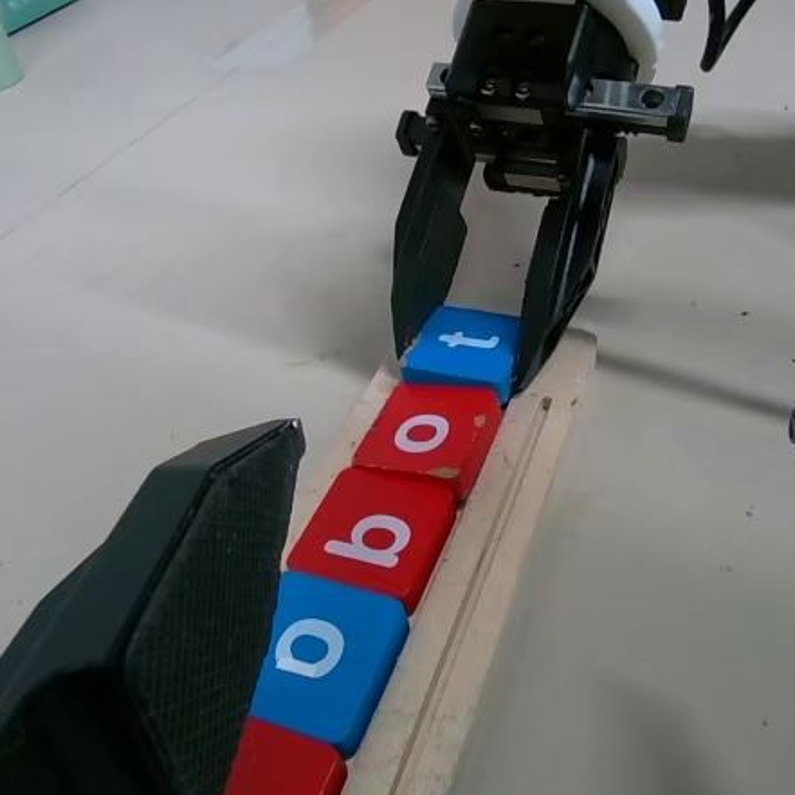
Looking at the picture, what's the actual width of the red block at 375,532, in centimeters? 3.2cm or so.
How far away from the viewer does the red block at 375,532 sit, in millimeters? 167mm or so.
